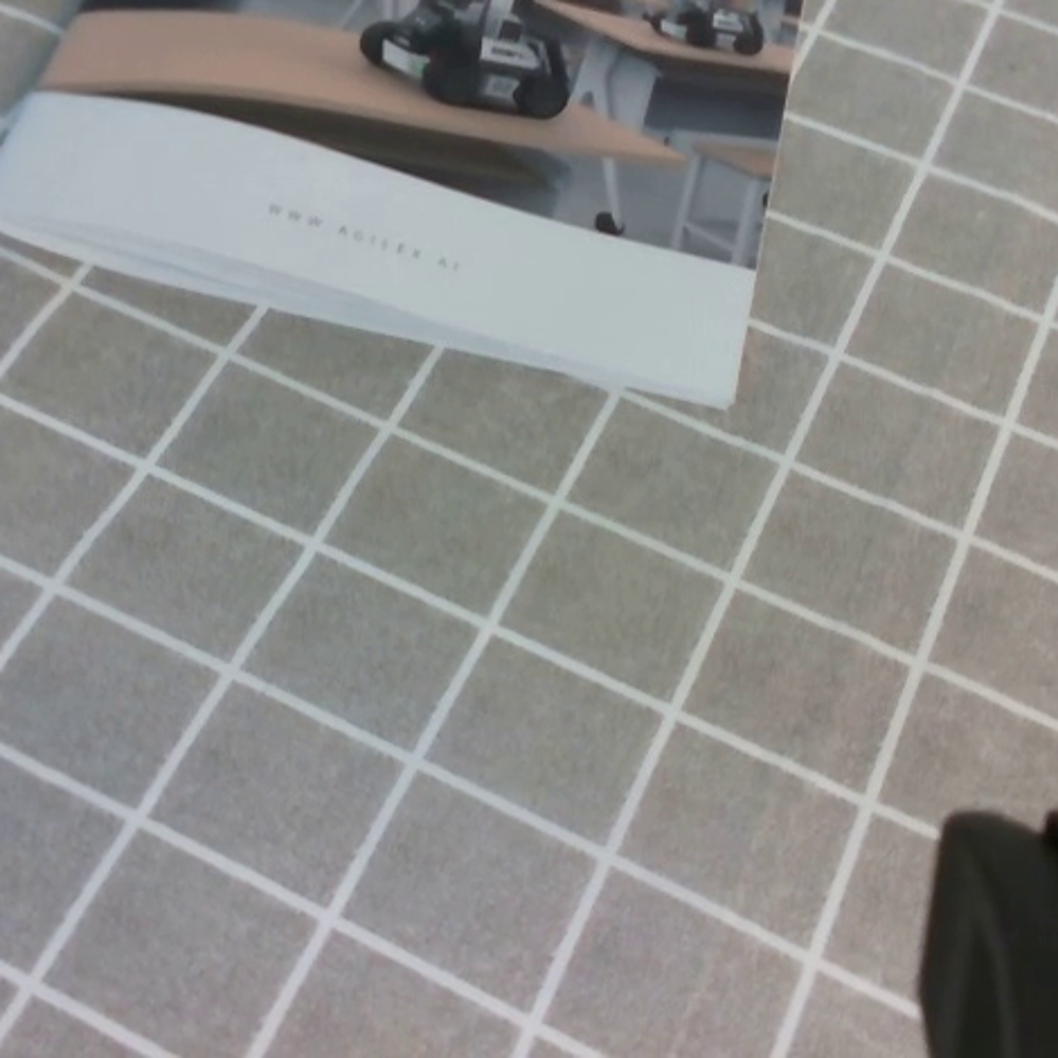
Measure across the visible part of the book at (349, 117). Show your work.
Real span ≈ 20.7 cm
Endpoints: (52, 59), (766, 199)
Span in the image = √((766 - 52)² + (199 - 59)²) = 728 px
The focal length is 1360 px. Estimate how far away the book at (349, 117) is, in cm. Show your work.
Distance = focal length × real span / span in the image = 1360 × 20.7 / 728 = 38.7 cm
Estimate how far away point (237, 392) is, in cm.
35.7
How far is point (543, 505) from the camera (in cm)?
34.7
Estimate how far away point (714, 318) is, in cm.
37.5
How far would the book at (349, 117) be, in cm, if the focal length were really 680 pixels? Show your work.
Distance = focal length × real span / span in the image = 680 × 20.7 / 728 = 19.3 cm
